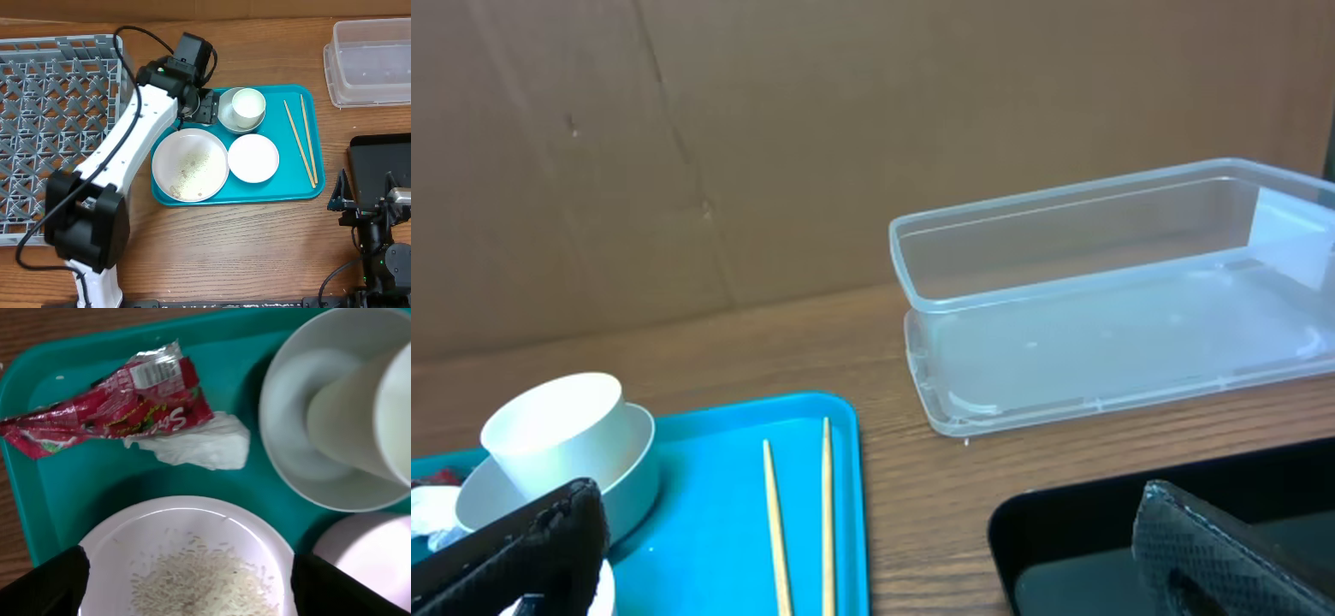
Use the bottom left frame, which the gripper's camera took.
Does the camera see the white tissue at (203, 444) from a shorter distance than pixel (242, 330)? (Y/N) Answer: Y.
How far away does pixel (71, 381) sit from the point where this was shot, in cm? Answer: About 19.1 cm from the camera.
How far into the scene is the red wrapper at (113, 405), counting from the camera, in cm? Answer: It's about 17.8 cm away.
Give me the range from the camera to pixel (158, 373). Report lengths in cm. Answer: It's 18.5 cm away.
